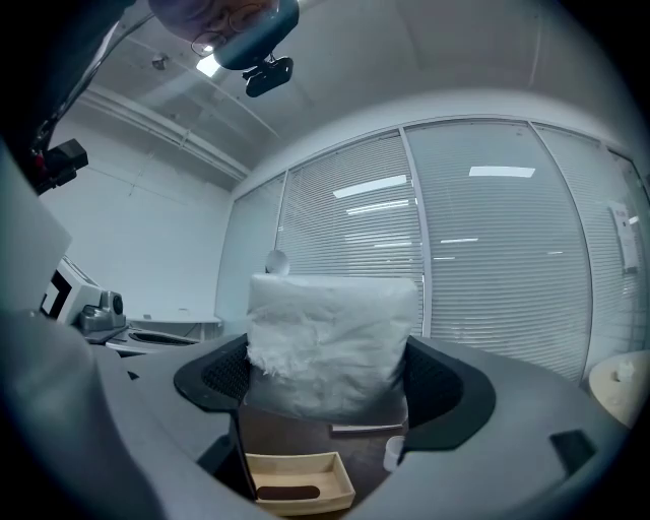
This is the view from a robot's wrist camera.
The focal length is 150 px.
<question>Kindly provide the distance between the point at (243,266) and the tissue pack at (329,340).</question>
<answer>1553mm.</answer>
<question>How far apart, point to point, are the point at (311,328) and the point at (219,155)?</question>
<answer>2277mm.</answer>
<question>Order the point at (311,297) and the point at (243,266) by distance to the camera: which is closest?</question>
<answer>The point at (311,297).</answer>
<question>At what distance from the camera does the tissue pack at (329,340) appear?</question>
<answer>64mm.</answer>
